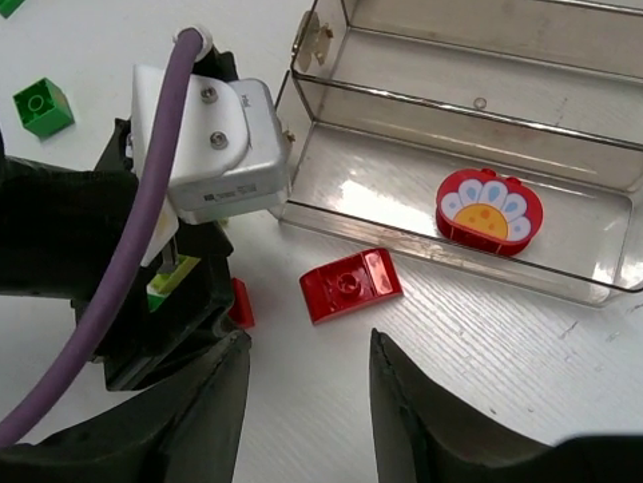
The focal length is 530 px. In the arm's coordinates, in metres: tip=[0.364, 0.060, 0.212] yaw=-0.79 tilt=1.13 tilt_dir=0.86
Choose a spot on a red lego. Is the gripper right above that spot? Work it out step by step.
Red lego: pixel (358, 281)
Where the gripper would land: (372, 382)
Error right in the image ≈ -0.007 m
Error up in the image ≈ 0.063 m
Image right, in the arm's axes = (cos(yaw), sin(yaw)) = (cos(-0.79), sin(-0.79)) = (0.704, -0.710)
Image up, in the arm's axes = (-sin(yaw), cos(yaw)) = (0.710, 0.704)
Move = error right × image right + error up × image up = -0.007 × (0.704, -0.710) + 0.063 × (0.710, 0.704) = (0.040, 0.049) m
New position = tip + move = (0.364, 0.060) + (0.040, 0.049) = (0.404, 0.109) m
Distance to move = √(0.040² + 0.049²) = 0.063 m
Lined up (within 0.02 m)? 0.063 ≥ 0.02, so no
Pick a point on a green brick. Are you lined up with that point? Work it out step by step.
Green brick: pixel (43, 105)
Where the gripper would land: (372, 382)
Error right in the image ≈ -0.253 m
Error up in the image ≈ 0.212 m
Image right, in the arm's axes = (cos(yaw), sin(yaw)) = (cos(-0.79), sin(-0.79)) = (0.704, -0.710)
Image up, in the arm's axes = (-sin(yaw), cos(yaw)) = (0.710, 0.704)
Move = error right × image right + error up × image up = -0.253 × (0.704, -0.710) + 0.212 × (0.710, 0.704) = (-0.028, 0.329) m
New position = tip + move = (0.364, 0.060) + (-0.028, 0.329) = (0.336, 0.389) m
Distance to move = √((-0.028)² + 0.329²) = 0.330 m
Lined up (within 0.02 m)? 0.330 ≥ 0.02, so no
